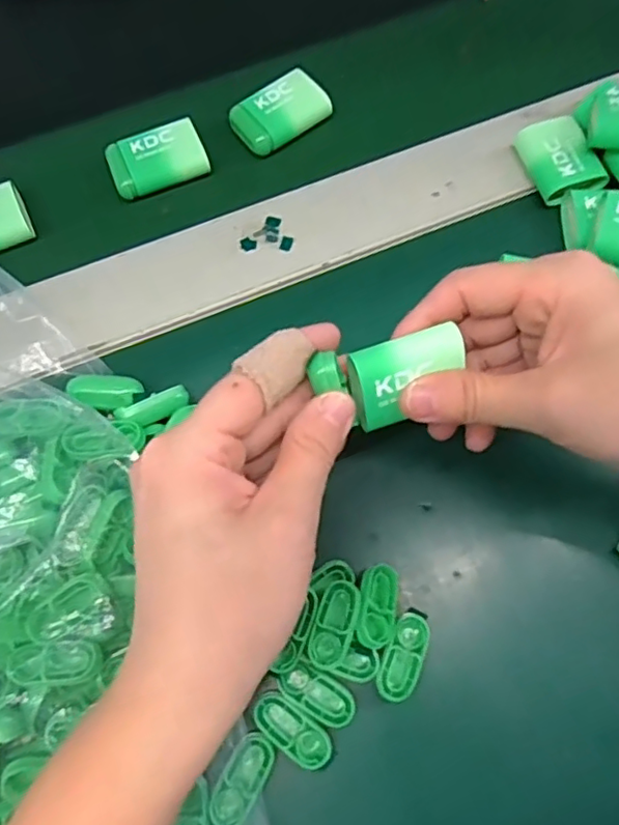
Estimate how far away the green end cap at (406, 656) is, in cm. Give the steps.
Edges: (418, 614), (389, 702)
True size ≈ 3.7 cm
Size in the image = √((418 − 389)² + (702 − 614)²) = 93 px
Focal length ≈ 620 px
Depth = focal length × true size ÷ size in the image = 620 × 3.7 ÷ 93 = 24.7 cm
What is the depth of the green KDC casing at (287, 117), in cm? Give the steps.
Edges: (238, 138), (321, 86)
True size ≈ 5.4 cm
Size in the image = √((321 − 238)² + (138 − 86)²) = 98 px
Depth = focal length × true size ÷ size in the image = 620 × 5.4 ÷ 98 = 34.2 cm
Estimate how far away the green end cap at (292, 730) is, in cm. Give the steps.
Edges: (258, 699), (328, 762)
True size ≈ 3.7 cm
Size in the image = √((328 − 258)² + (762 − 699)²) = 94 px
Depth = focal length × true size ÷ size in the image = 620 × 3.7 ÷ 94 = 24.4 cm
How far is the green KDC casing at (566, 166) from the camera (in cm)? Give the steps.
Edges: (542, 121), (583, 189)
True size ≈ 4.2 cm
Size in the image = √((583 − 542)² + (189 − 121)²) = 79 px
Depth = focal length × true size ÷ size in the image = 620 × 4.2 ÷ 79 = 33.0 cm
